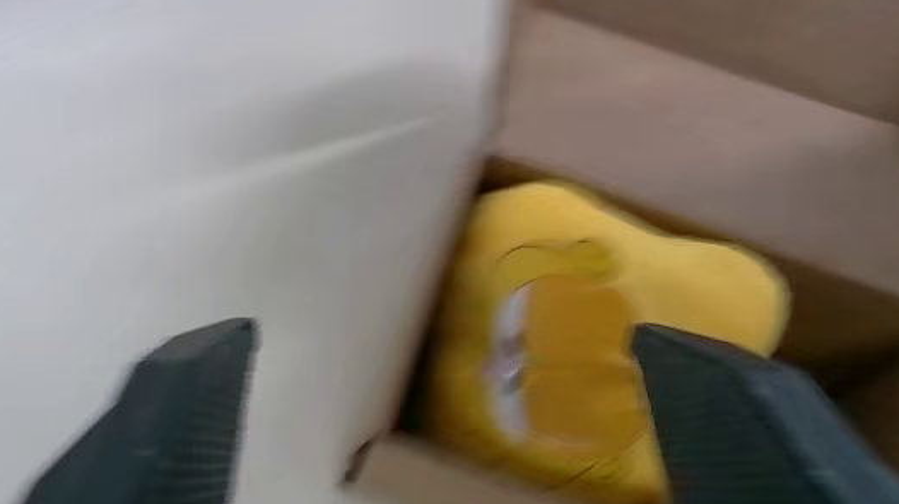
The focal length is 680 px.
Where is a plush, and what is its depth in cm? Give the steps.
Pixel: (534, 385)
Opposite edges: (547, 487), (644, 224)
Span in the image = sqrt((644 - 547)^2 + (487 - 224)^2) = 280 px
True span ≈ 7.1 cm
Depth = focal length * true span / span in the image = 680 * 7.1 / 280 = 17.2 cm
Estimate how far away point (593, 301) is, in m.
0.160
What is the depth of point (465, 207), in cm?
17.9
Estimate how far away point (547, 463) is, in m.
0.161
